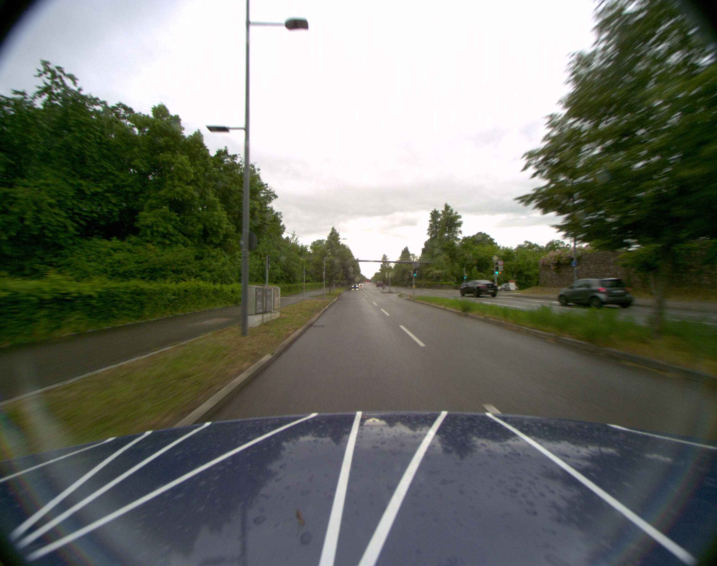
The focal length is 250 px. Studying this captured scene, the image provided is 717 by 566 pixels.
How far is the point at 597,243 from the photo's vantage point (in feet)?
18.9

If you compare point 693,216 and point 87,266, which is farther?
point 87,266

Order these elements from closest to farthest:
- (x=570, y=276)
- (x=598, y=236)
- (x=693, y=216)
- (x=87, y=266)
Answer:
(x=693, y=216), (x=598, y=236), (x=87, y=266), (x=570, y=276)

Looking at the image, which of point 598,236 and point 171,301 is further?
point 171,301

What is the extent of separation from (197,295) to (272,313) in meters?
5.56

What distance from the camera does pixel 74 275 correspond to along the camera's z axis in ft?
42.9

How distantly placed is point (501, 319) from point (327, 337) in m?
6.75

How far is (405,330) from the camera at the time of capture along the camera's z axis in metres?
8.88

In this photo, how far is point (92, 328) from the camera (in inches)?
304

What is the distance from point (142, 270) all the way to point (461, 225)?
191 feet

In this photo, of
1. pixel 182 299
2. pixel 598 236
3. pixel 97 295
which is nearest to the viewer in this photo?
pixel 598 236

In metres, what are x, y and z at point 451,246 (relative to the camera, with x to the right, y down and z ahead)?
(21.30, -9.04, 58.55)

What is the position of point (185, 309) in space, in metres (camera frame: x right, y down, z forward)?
(-8.28, 1.13, 11.95)

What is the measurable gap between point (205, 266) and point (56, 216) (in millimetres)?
7494

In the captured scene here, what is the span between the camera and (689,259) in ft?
50.5

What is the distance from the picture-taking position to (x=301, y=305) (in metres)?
17.1

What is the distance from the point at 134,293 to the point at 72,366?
16.5ft

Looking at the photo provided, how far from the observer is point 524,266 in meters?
47.5

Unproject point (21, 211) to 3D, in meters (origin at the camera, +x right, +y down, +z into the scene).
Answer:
(-16.07, -3.53, 11.95)

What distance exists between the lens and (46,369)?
4.72m

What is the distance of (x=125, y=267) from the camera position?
14.7 m

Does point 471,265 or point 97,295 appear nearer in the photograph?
point 97,295

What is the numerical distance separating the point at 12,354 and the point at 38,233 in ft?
47.3
